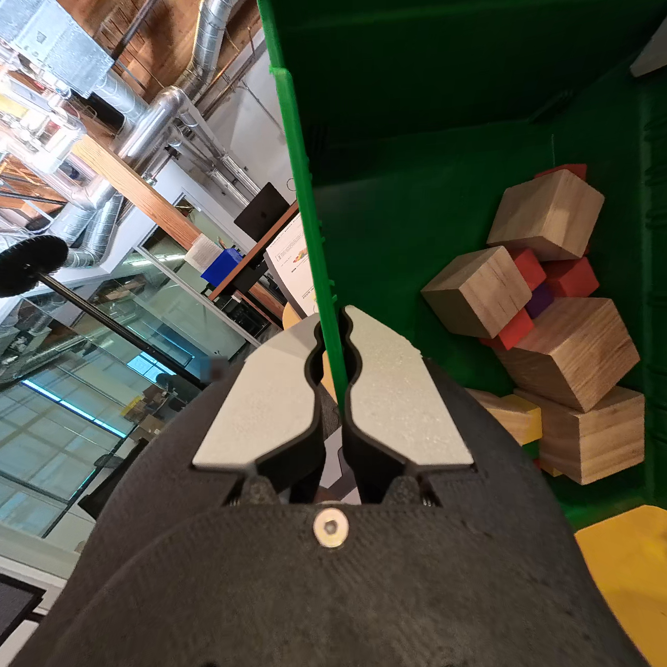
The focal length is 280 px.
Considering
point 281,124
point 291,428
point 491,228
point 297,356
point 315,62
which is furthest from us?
point 281,124

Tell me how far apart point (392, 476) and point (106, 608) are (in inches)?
2.11

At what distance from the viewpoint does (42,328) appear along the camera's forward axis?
13.234 feet

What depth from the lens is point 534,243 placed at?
165 mm

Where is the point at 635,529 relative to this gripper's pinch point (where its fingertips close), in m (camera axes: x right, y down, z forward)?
(0.262, 0.181, 0.100)

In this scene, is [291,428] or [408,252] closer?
[291,428]

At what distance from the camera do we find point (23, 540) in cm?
349.4

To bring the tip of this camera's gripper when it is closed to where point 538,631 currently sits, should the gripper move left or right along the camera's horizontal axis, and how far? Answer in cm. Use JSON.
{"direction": "right", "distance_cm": 2.8}

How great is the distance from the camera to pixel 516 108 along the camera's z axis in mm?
173

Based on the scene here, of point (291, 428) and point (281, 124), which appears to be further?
point (281, 124)

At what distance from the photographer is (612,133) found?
16.0 cm

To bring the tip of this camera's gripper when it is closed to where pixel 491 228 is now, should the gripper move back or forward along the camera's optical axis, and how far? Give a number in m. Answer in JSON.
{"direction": "forward", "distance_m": 0.043}

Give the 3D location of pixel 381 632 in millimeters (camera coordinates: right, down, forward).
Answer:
(7, 41, 38)

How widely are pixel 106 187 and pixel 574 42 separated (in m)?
3.299

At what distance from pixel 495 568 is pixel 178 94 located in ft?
11.060

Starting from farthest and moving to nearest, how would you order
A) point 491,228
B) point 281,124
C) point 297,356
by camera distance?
point 281,124 → point 491,228 → point 297,356

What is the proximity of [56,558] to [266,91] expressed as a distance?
670.8 cm

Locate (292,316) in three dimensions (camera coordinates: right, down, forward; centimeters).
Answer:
(-7.0, -2.9, 47.4)

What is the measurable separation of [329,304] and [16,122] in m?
3.190

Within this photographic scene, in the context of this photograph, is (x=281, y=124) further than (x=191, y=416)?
Yes

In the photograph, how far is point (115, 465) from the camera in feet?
16.199

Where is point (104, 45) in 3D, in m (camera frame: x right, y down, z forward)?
(-2.142, -2.695, 2.620)

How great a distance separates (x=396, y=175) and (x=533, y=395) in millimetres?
173

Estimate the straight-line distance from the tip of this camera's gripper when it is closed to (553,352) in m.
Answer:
0.126

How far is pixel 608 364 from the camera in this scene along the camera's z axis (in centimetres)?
16.2

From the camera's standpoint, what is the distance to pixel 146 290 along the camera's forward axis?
4.070 meters

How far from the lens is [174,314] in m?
4.762
